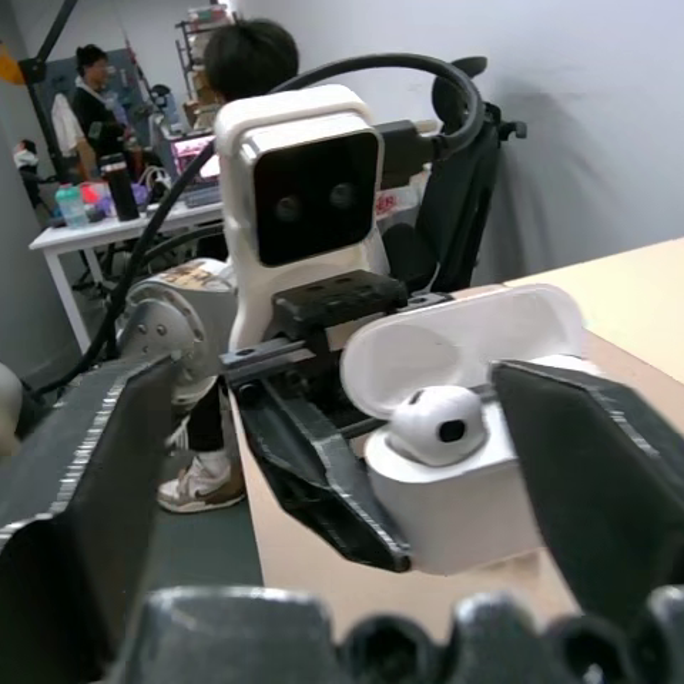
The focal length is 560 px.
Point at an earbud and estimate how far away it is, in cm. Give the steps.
Position in the image: (439, 423)
Opposite edges: (389, 426), (485, 426)
Span in pixels = 485 - 389 = 96 px
Physical span ≈ 1.7 cm
Distance from the camera = focal length × physical span / span in pixels = 560 × 1.7 / 96 = 9.9 cm
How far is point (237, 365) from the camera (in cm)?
16.3
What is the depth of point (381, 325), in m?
0.116
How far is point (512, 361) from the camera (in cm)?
11.0
